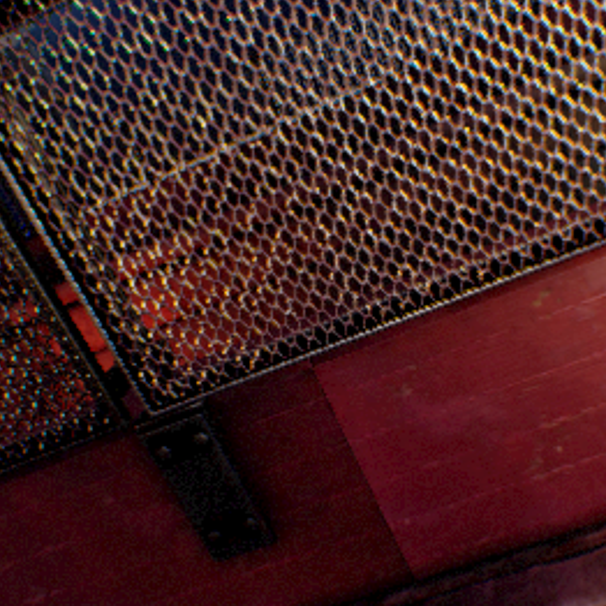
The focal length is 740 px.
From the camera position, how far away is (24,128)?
2260 mm

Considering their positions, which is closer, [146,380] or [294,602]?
[146,380]

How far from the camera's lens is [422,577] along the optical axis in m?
2.67

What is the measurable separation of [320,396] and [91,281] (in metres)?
0.80

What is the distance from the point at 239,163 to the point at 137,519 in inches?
427

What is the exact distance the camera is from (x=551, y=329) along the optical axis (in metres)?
2.31

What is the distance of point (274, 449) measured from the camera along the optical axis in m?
2.55

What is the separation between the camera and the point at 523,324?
2314mm

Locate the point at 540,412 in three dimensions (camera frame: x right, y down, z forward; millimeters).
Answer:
(801, 377, 2407)

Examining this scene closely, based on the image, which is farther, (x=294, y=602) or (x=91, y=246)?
(x=294, y=602)

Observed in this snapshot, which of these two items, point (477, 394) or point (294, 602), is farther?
point (294, 602)

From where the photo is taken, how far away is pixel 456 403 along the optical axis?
2.42m

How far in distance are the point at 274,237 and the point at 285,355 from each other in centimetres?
1106

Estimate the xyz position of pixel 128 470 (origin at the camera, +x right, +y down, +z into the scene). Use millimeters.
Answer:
(-609, 605, 2626)

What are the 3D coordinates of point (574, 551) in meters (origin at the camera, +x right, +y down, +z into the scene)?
(0.95, 0.87, 2.45)

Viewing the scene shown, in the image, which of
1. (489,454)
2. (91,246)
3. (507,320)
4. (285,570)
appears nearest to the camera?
(91,246)

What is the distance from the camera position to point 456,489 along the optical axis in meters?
2.53

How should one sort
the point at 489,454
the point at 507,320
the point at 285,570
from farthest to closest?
1. the point at 285,570
2. the point at 489,454
3. the point at 507,320

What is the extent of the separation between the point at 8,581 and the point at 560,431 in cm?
214

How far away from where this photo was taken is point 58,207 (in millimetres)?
2154

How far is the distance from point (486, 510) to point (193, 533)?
1074 mm

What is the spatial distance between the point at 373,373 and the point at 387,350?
0.31ft

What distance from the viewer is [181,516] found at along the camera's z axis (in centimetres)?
267
